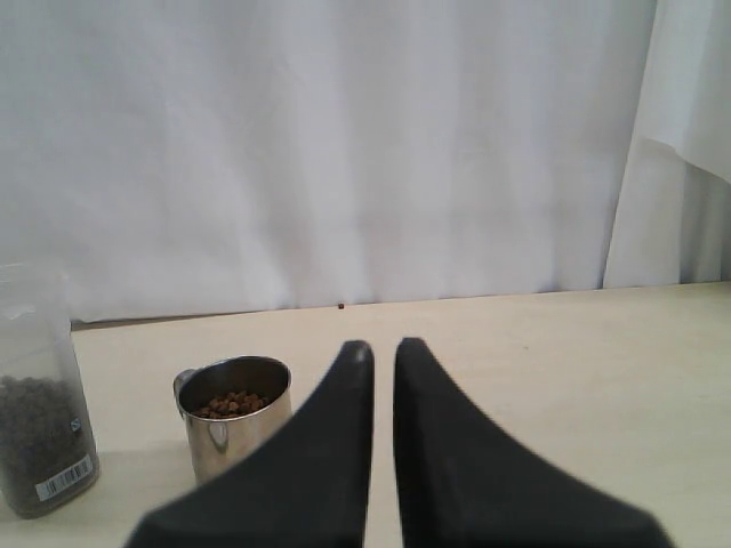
Question: What's the additional depth of the surface at (150, 327) compared with the surface at (559, 381)?
Answer: 14.9 centimetres

Question: The surface at (655, 58) is how far from the camera?
Answer: 65.1 centimetres

Question: What is the depth value of the surface at (95, 299)?
Answer: 69.6 centimetres

Question: Check which of the surface at (332, 430) and the surface at (122, 432) is farther from the camera.
Answer: the surface at (122, 432)

Question: How far is the surface at (157, 272) from where the picture was taken?
Answer: 69.2 centimetres

Question: Please estimate how far the surface at (150, 327) lies from the surface at (157, 272).
Answer: 6.8 centimetres

Question: Between the surface at (332, 430) and the surface at (95, 299), what's the distance?
Answer: 69.9 centimetres

Question: Give me the direct distance from the surface at (655, 58) to the surface at (559, 381).
Answer: 39.0 centimetres

